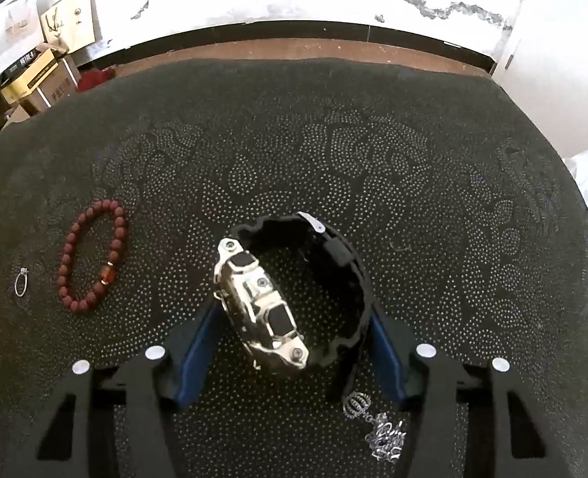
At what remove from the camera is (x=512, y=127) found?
0.191 metres

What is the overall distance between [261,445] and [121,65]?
5.724 ft

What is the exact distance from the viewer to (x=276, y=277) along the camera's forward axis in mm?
128

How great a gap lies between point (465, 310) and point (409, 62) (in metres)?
1.336

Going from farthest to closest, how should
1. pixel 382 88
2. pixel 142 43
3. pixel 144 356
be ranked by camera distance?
pixel 142 43
pixel 382 88
pixel 144 356

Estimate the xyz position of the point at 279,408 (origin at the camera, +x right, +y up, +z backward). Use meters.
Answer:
(-0.006, -0.075, -0.102)

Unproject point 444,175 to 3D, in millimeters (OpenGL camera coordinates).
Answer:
(101, 42, -157)

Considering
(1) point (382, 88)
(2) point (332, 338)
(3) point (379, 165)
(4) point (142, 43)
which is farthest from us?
(4) point (142, 43)

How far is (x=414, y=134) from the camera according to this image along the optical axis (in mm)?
172

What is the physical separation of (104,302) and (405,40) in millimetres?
1554

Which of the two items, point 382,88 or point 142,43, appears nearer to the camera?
point 382,88

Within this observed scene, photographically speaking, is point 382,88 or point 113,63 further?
point 113,63

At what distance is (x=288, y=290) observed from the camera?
12.5 centimetres

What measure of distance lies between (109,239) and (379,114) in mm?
205

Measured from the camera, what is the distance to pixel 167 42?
101.4cm

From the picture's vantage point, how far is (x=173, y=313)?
0.392 feet

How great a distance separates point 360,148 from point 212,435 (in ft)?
0.594

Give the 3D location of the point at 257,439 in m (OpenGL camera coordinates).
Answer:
(-0.016, -0.089, -0.095)

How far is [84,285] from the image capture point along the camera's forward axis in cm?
12.3

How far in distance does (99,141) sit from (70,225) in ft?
0.268

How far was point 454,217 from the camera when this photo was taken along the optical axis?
5.64 inches

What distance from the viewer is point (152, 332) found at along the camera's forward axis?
115 millimetres

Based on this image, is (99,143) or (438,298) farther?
(99,143)
